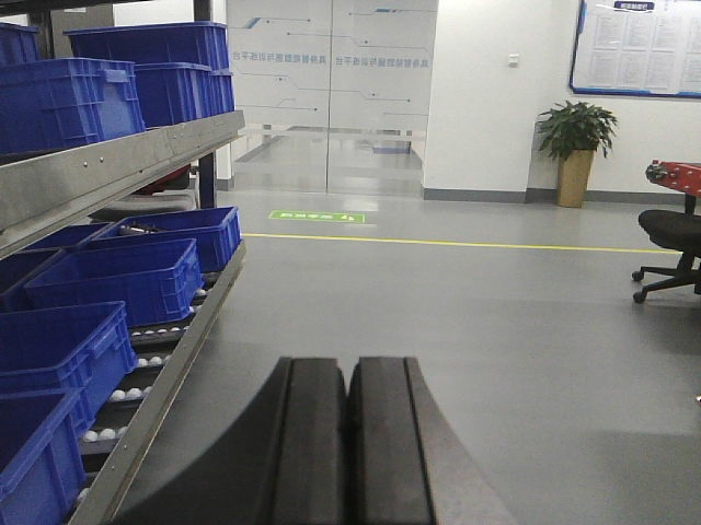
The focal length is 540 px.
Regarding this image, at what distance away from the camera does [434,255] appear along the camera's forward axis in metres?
3.338

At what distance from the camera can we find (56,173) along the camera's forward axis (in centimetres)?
77.9

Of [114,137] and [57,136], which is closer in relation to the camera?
[57,136]

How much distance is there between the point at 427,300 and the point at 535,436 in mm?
1044

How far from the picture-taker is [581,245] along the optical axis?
12.054ft

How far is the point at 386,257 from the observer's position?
3.277 metres

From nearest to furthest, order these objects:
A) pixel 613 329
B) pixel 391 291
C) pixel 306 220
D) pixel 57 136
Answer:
pixel 57 136
pixel 613 329
pixel 391 291
pixel 306 220

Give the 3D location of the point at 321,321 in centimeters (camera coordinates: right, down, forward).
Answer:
(-6.8, 35.7, 236.6)

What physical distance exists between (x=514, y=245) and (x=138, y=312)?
272.4 cm

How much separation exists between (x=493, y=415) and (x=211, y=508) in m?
1.837

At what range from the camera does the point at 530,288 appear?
112.61 inches

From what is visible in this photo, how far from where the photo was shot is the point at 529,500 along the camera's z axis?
140.0 cm

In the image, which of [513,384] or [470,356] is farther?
[470,356]

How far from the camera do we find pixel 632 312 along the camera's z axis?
2.594m

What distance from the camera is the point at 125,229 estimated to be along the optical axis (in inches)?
83.54

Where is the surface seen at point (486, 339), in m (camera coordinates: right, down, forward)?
(0.624, 0.417, 2.260)

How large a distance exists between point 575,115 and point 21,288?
4431 millimetres

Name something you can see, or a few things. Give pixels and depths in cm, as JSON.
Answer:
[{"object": "roller rack", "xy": [133, 164], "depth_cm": 105.5}]
